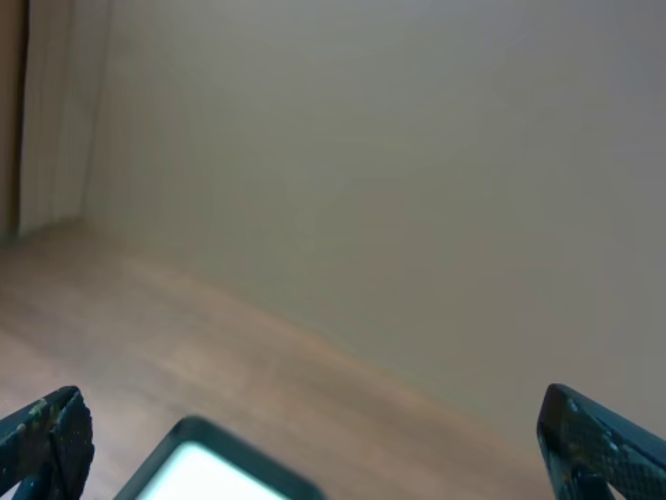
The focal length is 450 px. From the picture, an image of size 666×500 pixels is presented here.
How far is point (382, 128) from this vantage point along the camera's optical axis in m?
0.60

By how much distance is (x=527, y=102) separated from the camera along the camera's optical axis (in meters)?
0.54

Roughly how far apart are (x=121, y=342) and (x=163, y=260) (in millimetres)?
211

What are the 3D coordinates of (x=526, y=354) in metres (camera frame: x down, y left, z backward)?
(0.151, -0.278, -0.657)

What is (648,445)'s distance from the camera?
7.0cm

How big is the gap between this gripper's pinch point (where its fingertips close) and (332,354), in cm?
65.6

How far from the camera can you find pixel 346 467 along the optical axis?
567 millimetres

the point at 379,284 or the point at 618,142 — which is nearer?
the point at 618,142

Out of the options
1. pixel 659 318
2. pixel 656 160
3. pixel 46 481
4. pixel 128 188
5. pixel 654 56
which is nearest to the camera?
pixel 46 481

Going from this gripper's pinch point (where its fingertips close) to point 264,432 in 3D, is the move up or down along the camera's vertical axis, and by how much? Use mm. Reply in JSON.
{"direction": "down", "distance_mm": 196}

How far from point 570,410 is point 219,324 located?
65.6 cm

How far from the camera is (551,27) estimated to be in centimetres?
50.7

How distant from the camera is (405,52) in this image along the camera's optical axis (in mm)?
556

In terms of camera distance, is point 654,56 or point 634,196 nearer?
point 654,56

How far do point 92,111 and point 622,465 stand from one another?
818 mm

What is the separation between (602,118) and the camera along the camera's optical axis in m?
0.53

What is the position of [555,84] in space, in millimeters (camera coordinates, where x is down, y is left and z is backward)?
(-191, -256, -526)

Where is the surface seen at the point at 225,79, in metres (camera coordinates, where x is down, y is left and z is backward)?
(-0.241, 0.153, -0.633)

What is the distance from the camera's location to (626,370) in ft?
2.05

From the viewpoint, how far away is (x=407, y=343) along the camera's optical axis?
70.7 cm

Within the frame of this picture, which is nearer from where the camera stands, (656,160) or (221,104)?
(656,160)

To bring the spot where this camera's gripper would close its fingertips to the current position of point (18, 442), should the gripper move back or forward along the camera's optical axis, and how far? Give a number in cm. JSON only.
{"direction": "back", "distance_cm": 2.4}

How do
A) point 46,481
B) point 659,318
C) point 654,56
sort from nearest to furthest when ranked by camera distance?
point 46,481 → point 654,56 → point 659,318

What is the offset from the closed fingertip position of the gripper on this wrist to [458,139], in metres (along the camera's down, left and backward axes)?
(-0.174, -0.163, -0.481)

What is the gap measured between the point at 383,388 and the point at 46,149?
64.5cm

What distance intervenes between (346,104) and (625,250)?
397 mm

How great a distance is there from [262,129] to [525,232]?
38.5cm
